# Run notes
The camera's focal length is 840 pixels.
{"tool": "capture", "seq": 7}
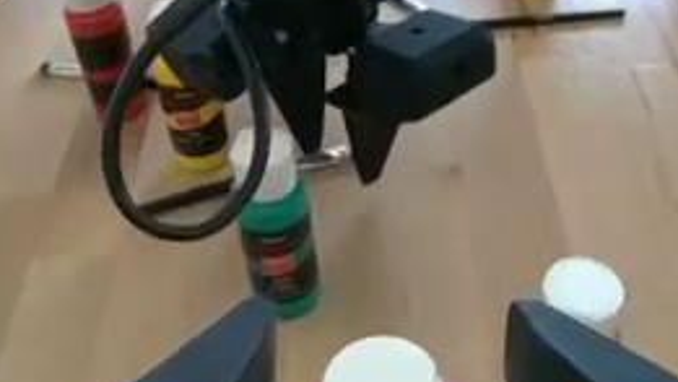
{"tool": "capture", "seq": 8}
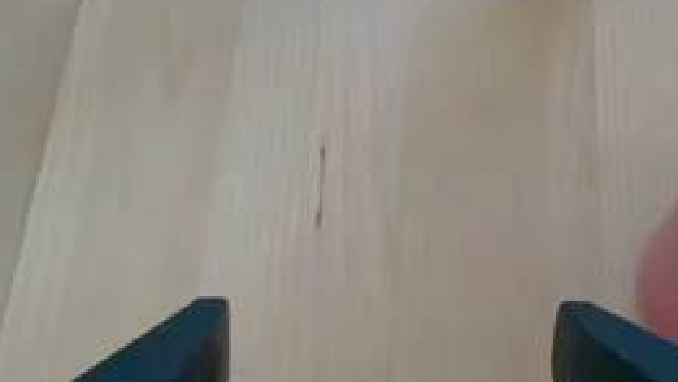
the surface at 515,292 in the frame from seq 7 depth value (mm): 413
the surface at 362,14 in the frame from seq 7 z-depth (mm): 394
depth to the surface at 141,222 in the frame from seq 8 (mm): 207
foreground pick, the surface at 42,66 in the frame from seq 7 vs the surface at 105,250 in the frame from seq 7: surface at 105,250 in the frame from seq 7
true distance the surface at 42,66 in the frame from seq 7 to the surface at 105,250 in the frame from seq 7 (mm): 188
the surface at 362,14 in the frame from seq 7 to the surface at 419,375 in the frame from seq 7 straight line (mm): 237
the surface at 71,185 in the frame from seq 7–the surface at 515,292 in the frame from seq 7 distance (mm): 259
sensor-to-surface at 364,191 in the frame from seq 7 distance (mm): 469
